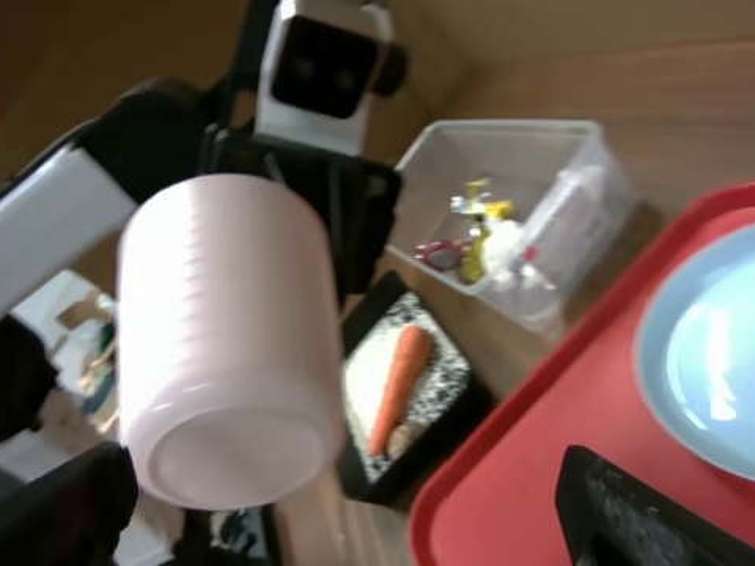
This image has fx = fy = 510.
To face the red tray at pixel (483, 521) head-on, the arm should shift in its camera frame down.
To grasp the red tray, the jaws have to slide right.
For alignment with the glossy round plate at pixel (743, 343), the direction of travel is right.
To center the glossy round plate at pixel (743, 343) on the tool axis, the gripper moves 10.4 inches right and 4.2 inches down.
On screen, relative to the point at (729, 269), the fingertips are lower.
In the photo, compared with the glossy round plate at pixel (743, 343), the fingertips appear lower.
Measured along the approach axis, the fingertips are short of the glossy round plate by 8.6 inches.
